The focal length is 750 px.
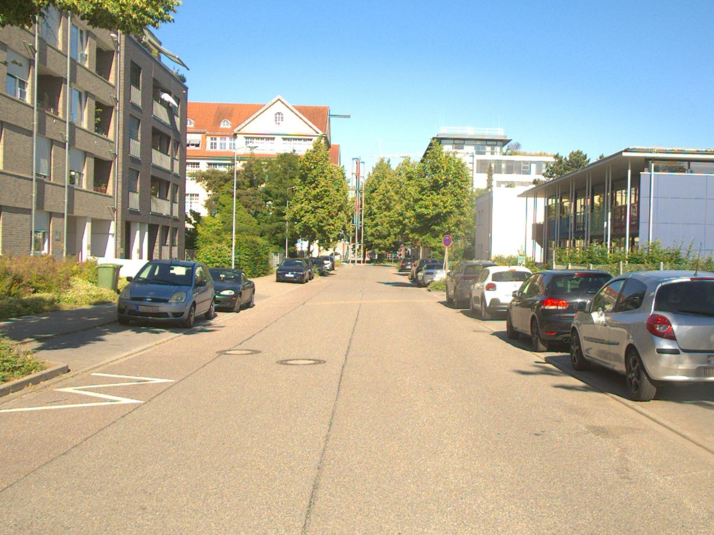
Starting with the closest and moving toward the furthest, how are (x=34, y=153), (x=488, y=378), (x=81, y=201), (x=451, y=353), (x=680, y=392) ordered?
1. (x=680, y=392)
2. (x=488, y=378)
3. (x=451, y=353)
4. (x=34, y=153)
5. (x=81, y=201)

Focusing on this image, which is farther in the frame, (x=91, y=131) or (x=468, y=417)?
(x=91, y=131)

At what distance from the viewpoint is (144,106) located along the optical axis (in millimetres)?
45519

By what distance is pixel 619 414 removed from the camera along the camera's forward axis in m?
8.01

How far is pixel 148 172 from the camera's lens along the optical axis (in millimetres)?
46784

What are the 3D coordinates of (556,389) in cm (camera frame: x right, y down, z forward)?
(258, 151, 961)

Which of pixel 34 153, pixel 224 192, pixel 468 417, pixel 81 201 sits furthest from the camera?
pixel 224 192

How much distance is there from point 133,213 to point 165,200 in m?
8.13

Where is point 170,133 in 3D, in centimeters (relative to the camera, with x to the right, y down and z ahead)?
(-1273, -875, 5157)

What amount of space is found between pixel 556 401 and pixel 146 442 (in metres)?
4.72

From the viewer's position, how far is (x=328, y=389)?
9.34 meters

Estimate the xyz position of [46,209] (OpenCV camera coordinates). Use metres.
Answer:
(-13.51, -2.39, 33.03)

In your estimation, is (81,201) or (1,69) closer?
(1,69)

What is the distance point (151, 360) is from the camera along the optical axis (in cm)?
1204

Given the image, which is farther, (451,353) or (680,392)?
(451,353)

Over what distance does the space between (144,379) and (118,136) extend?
113 ft

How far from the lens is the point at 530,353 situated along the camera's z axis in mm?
13816

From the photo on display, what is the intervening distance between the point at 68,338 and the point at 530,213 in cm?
6467

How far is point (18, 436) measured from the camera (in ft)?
22.6

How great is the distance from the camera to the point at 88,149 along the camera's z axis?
37.7m

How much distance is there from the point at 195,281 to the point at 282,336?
322 centimetres

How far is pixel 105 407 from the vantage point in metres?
8.26

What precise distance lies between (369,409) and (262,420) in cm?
122
